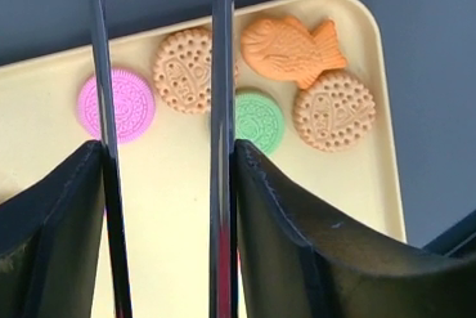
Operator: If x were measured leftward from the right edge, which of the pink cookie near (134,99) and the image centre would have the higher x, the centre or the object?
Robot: the object
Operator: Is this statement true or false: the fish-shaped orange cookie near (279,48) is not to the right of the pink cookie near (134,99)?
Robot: false
